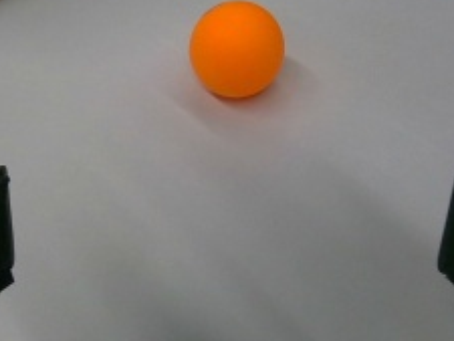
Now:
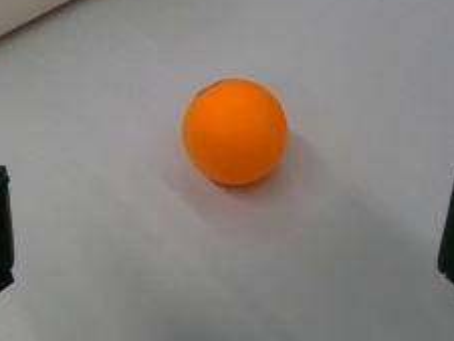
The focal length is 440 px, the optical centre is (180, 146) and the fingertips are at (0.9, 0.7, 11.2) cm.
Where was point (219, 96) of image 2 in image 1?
[223, 16]
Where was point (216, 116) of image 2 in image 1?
[220, 33]
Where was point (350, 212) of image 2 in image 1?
[343, 132]
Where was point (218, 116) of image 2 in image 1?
[222, 33]
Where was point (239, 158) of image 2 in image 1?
[239, 73]
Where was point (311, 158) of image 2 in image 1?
[306, 78]
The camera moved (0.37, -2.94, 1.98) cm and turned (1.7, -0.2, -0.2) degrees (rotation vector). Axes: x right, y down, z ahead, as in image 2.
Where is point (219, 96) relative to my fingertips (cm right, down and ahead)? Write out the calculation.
Same point in image 1: (223, 16)
Lens distortion: small
Corrected for the turn = (223, 16) rotated by (-1.7, 0.2, 0.2) degrees = (225, 30)
Disparity in y = 30 − 96 = -66 px
Pixels from centre = 30 − 146 = -116 px
Depth = (focal length × move down − pixels from centre × move ahead) / disparity = (440 × (-2.94) − (-116) × 1.98) / (-66) = (-1293.6 − (-229.68)) / (-66) = -1063.92 / (-66) = 16.1 cm
Right of the camera = (x − centre x) × depth / focal length = (219 − 180) × 16.1 / 440 = 1.4 cm
Down from the camera = (y − centre y) × depth / focal length = (96 − 146) × 16.1 / 440 = -1.8 cm
Offset = (right, down, depth) − fingertips = (1.4, -1.8, 16.1) − (0.9, 0.7, 11.2) = (0.5, -2.5, 4.9) cm
If I closed now, would that point be between the fingertips? no
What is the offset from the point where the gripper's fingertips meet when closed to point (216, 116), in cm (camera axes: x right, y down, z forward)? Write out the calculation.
Same point in image 1: (220, 33)
Lens distortion: small
Corrected for the turn = (220, 33) rotated by (-1.7, 0.2, 0.2) degrees = (222, 47)
Disparity in y = 47 − 116 = -69 px
Pixels from centre = 47 − 146 = -99 px
Depth = (focal length × move down − pixels from centre × move ahead) / disparity = (440 × (-2.94) − (-99) × 1.98) / (-69) = (-1293.6 − (-196.02)) / (-69) = -1097.58 / (-69) = 15.9 cm
Right of the camera = (x − centre x) × depth / focal length = (216 − 180) × 15.9 / 440 = 1.3 cm
Down from the camera = (y − centre y) × depth / focal length = (116 − 146) × 15.9 / 440 = -1.1 cm
Offset = (right, down, depth) − fingertips = (1.3, -1.1, 15.9) − (0.9, 0.7, 11.2) = (0.4, -1.8, 4.7) cm
If I closed now, would that point be between the fingertips? no
